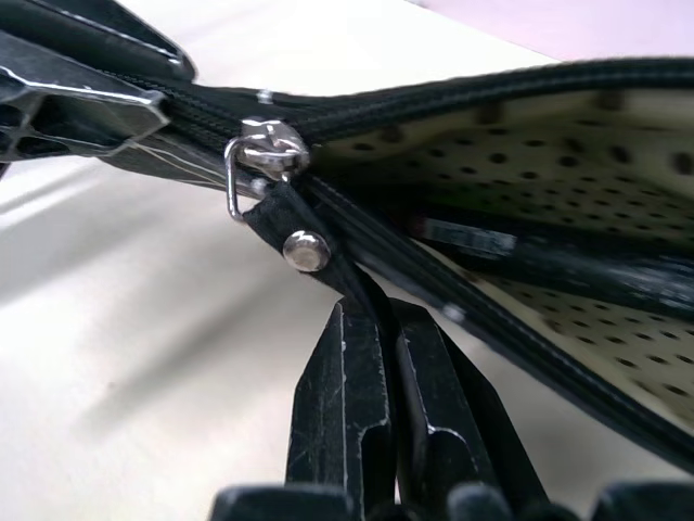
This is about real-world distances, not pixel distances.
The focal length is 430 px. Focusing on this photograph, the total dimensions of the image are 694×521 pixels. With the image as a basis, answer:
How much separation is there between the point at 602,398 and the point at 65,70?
0.109 meters

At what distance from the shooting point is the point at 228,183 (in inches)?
3.19

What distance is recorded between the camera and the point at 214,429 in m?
0.143

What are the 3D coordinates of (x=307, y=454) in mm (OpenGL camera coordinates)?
(-5, -26, -59)

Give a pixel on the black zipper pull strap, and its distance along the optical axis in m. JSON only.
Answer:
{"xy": [309, 255], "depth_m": 0.078}

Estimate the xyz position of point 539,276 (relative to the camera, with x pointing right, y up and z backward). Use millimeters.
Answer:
(47, -3, -103)

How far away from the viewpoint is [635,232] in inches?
3.85

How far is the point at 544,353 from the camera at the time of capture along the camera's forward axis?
2.71 inches

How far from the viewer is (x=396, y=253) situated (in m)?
0.075

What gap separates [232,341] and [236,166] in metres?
0.096

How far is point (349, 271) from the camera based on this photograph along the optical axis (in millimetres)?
79

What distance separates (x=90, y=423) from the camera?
15.0cm

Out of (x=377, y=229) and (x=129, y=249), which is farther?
(x=129, y=249)

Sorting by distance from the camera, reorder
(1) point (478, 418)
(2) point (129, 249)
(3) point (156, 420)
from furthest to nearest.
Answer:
(2) point (129, 249) → (3) point (156, 420) → (1) point (478, 418)

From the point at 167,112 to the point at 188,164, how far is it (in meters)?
0.012

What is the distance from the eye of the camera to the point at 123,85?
8.1 cm

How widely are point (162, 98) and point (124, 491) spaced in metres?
0.121

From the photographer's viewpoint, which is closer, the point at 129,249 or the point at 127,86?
the point at 127,86
